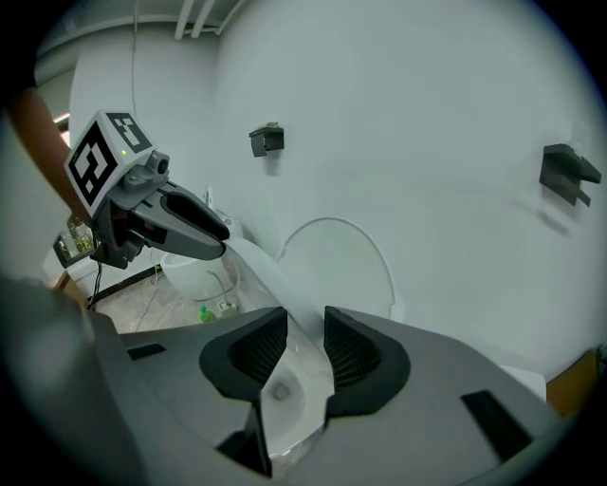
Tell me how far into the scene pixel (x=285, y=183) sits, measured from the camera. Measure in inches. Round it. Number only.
28
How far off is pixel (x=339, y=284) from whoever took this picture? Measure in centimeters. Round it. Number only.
29
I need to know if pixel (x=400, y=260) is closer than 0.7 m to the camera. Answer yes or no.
Yes
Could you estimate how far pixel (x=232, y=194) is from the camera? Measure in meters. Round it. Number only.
1.23
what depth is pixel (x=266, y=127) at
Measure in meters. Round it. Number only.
0.54
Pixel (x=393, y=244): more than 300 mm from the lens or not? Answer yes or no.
Yes
